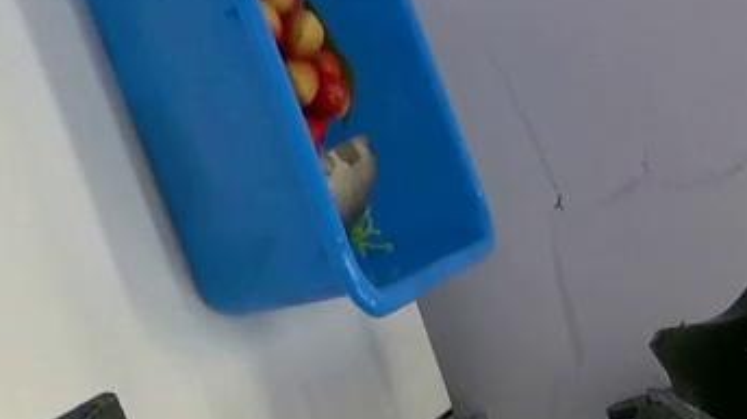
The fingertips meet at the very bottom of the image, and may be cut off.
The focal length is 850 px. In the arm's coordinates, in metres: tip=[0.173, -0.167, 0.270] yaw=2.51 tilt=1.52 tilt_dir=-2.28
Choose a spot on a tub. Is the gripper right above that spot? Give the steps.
Tub: at (163, 59)
Spot straight below the gripper: left of the picture
Gap right in the picture ~ 0.117 m
Gap up in the picture ~ 0.348 m
Picture right, in the arm's axes = (cos(yaw), sin(yaw)) = (cos(2.51), sin(2.51)) = (-0.807, 0.590)
Picture up, in the arm's axes = (-sin(yaw), cos(yaw)) = (-0.590, -0.807)
Move = gap right * picture right + gap up * picture up = 0.117 * (-0.807, 0.590) + 0.348 * (-0.590, -0.807) = (-0.300, -0.212) m
Target = tip + move = (0.173, -0.167) + (-0.300, -0.212) = (-0.127, -0.379) m
Length of the move = sqrt((-0.300)**2 + (-0.212)**2) = 0.367 m
Lined up (within 0.02 m)? 0.367 >= 0.02, so no
